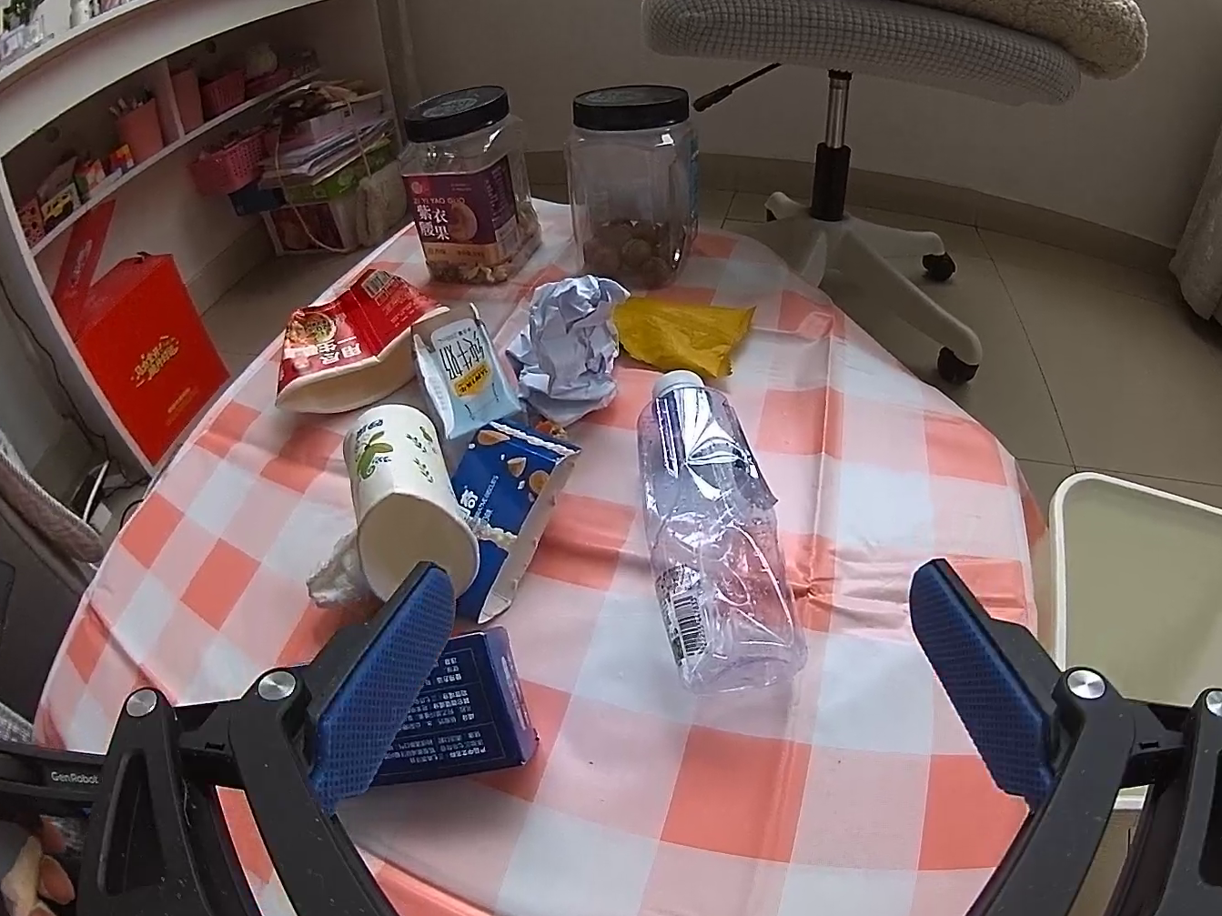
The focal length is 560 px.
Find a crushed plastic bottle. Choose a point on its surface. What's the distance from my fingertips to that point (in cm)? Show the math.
Where the fingertips would meet: at (689, 567), depth ~ 12.9 cm
Crushed plastic bottle: at (711, 546), depth ~ 24.1 cm
Ahead = object depth - fingertip depth = 24.1 - 12.9 = 11.2 cm
Right of the fingertips ~ 1.1 cm
Down from the fingertips ~ 2.2 cm
Distance = sqrt(ahead**2 + right**2 + down**2) = sqrt(11.2**2 + 1.1**2 + 2.2**2) = 11.5 cm
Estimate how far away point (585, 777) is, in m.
0.202
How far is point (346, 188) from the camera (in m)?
1.050
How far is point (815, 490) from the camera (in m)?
0.312
